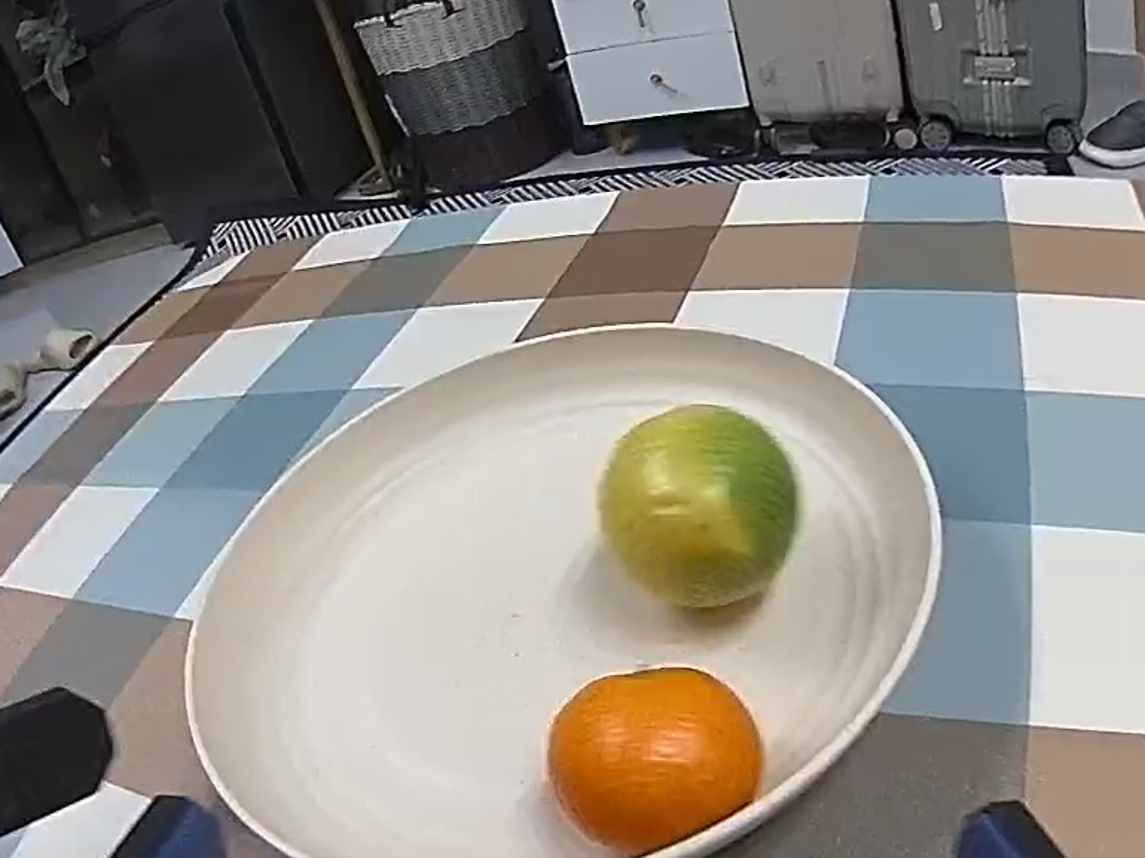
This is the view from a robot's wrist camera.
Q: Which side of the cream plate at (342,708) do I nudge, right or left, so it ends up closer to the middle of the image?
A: Left
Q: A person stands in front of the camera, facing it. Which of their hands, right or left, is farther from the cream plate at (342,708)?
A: Left
